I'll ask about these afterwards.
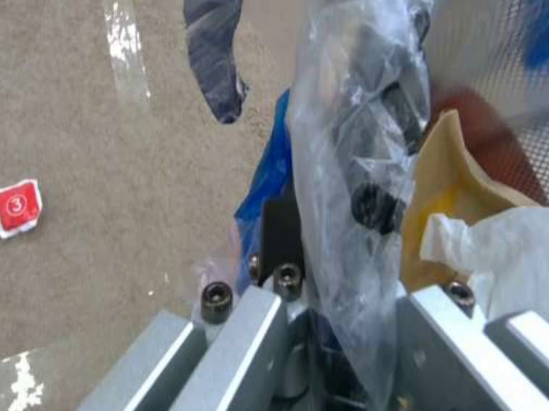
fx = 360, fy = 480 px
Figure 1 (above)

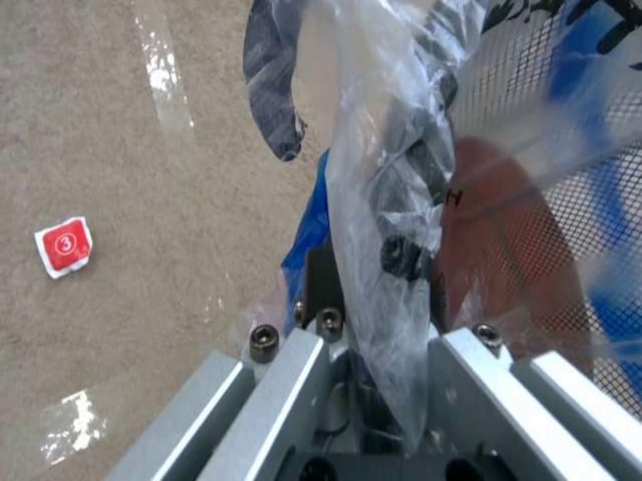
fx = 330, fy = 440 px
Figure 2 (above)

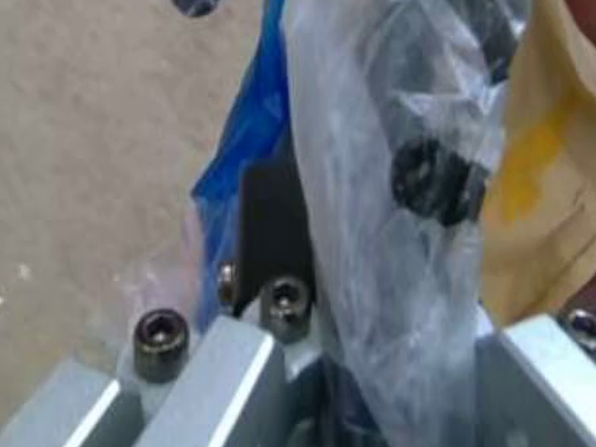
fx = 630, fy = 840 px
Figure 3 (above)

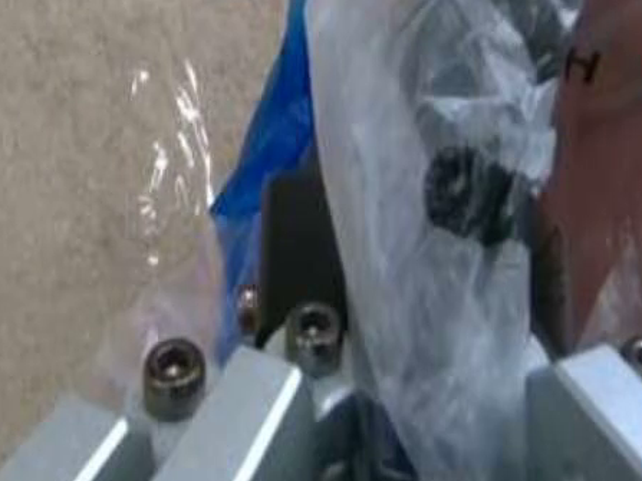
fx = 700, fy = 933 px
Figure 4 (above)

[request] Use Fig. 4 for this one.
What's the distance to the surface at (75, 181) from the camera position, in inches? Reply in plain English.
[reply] About 13.2 inches.
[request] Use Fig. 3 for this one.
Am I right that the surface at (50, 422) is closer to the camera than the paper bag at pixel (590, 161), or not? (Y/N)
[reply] Y
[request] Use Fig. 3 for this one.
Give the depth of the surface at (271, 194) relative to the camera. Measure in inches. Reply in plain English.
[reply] Close to 4.4 inches.
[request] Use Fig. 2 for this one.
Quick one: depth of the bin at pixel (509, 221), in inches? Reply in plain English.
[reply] 8.4 inches.
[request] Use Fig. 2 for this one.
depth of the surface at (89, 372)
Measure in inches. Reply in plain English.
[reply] About 13.3 inches from the camera.
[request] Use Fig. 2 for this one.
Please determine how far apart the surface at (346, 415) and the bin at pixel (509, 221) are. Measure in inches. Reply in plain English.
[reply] I get 6.8 inches.
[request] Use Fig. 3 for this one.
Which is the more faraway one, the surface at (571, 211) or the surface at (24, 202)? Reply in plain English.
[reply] The surface at (24, 202) is farther.
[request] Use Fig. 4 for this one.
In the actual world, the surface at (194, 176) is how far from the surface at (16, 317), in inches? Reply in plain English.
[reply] They're about 3.9 inches apart.
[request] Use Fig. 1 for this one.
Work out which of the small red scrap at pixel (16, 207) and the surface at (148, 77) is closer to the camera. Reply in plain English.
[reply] The small red scrap at pixel (16, 207) is closer to the camera.
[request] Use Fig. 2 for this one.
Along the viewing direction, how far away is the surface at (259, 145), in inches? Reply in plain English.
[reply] I'd estimate 19.0 inches.
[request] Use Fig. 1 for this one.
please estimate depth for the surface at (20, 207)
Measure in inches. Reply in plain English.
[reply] Roughly 15.4 inches.
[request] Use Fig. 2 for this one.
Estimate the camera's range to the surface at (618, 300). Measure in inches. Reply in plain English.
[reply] That's 7.7 inches.
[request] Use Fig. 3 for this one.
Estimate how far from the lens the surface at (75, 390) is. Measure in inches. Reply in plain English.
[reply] The surface at (75, 390) sits about 3.2 inches away.
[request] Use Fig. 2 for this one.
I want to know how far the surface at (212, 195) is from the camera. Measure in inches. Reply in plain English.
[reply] Roughly 17.2 inches.
